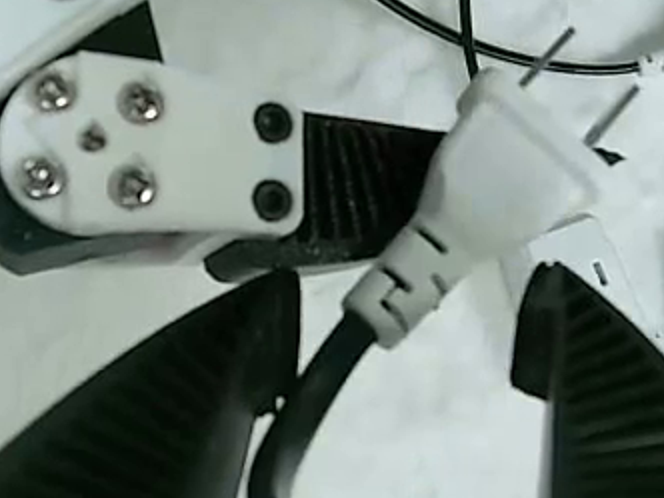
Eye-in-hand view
**Question:** What's the distance from my viewpoint to pixel <155, 205>? Tell me briefly.
**Answer:** Approximately 11.6 centimeters.

**Question:** How far back from the lens is the white two-prong plug located at <515, 173>? Tell me briefly.
**Answer:** 12.9 centimeters from the camera.

**Question:** Looking from the camera, how much further away is pixel <291, 29> than pixel <19, 229>? Tell me briefly.
**Answer:** Close to 16.8 centimeters.

**Question:** Could you estimate how far pixel <355, 401> is from the camera? Tell me briefly.
**Answer:** The depth is 27.0 centimeters.

**Question:** Okay, pixel <67, 357> versus pixel <625, 407>: which one's closer to the camera? Tell me briefly.
**Answer:** Looks like pixel <625, 407>.

**Question:** Range to pixel <179, 115>? Tell me briefly.
**Answer:** Around 11.9 centimeters.

